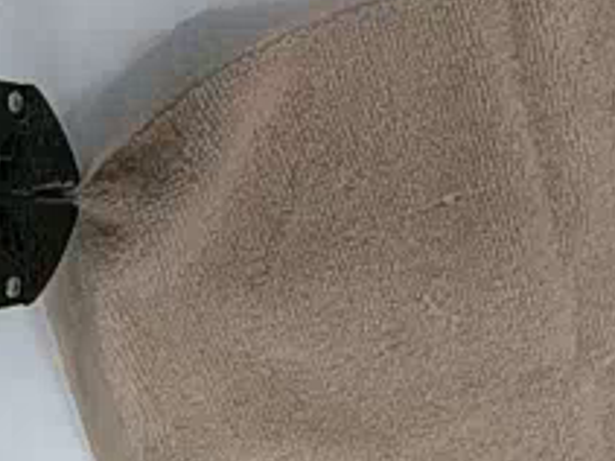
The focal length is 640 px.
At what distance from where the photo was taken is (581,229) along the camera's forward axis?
25.8 cm

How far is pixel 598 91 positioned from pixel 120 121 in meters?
0.178

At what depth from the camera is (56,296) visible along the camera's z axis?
22.4cm

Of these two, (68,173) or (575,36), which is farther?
(575,36)

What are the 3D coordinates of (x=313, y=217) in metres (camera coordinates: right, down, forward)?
(0.002, -0.005, 0.237)

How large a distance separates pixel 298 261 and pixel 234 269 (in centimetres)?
2.4

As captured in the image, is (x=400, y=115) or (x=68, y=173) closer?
(x=68, y=173)

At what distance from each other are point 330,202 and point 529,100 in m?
0.084

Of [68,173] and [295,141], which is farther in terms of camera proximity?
[295,141]

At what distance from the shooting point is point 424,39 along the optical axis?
0.738 feet

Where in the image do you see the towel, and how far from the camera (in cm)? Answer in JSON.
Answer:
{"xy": [389, 223], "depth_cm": 24.4}

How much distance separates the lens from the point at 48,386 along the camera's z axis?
0.766 feet

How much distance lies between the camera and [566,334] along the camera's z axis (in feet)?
0.890

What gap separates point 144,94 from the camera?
21.2 centimetres

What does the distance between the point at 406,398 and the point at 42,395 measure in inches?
5.60

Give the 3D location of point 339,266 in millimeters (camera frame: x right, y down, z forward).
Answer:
(12, 14, 245)

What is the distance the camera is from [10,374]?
229 mm

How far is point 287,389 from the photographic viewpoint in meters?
0.254
